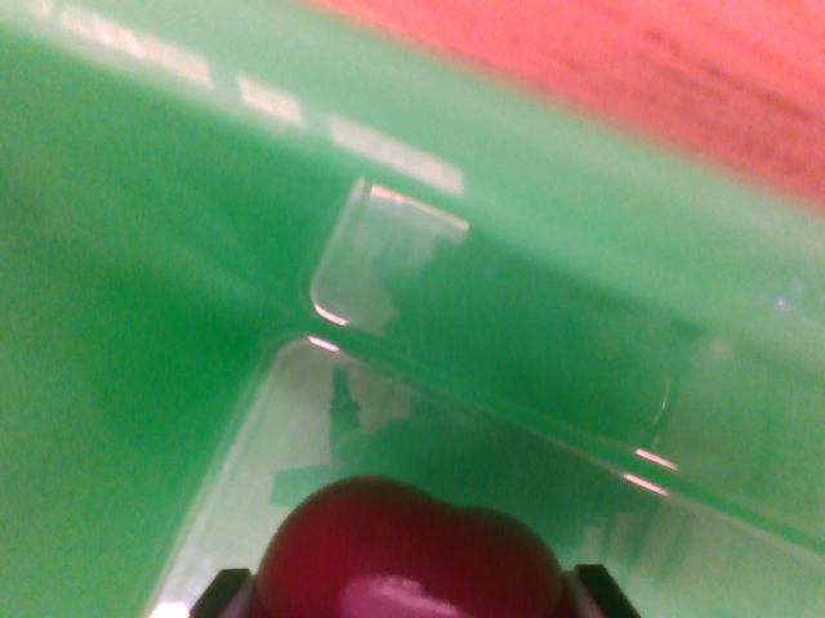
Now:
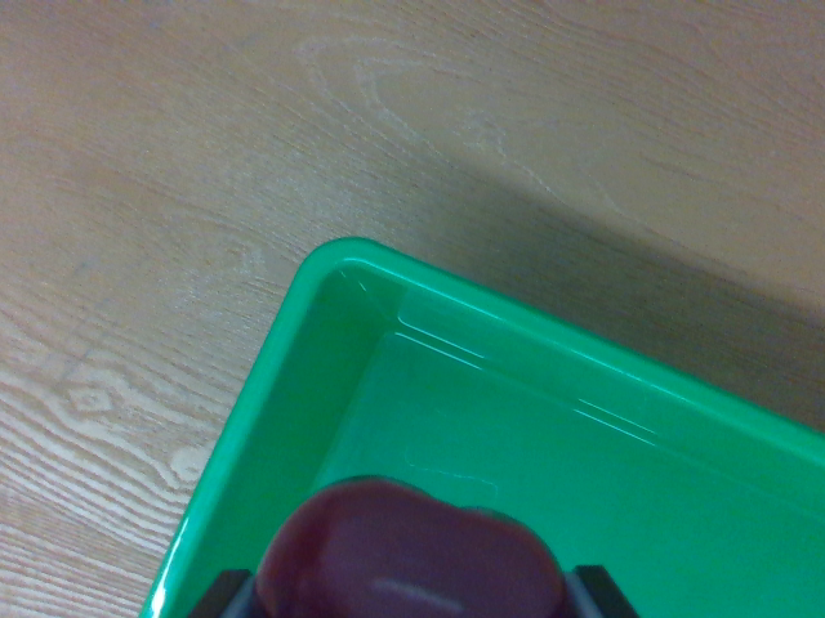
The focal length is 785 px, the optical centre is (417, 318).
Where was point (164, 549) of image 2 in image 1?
out of view
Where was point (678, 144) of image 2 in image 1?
out of view
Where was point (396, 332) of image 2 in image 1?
[308, 337]
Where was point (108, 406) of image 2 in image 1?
out of view
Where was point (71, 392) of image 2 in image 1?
out of view
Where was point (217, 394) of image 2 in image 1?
out of view
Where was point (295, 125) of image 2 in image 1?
out of view
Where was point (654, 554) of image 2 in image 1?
out of view
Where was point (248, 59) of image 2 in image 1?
out of view
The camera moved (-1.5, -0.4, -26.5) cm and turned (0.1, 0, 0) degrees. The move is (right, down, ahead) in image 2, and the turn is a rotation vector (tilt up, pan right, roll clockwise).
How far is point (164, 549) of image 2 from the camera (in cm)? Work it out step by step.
In image 1: out of view, so can't triangulate
Depth by eye ~ 47.2 cm
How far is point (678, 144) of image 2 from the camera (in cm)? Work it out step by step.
In image 1: out of view, so can't triangulate
Depth by eye ~ 45.3 cm
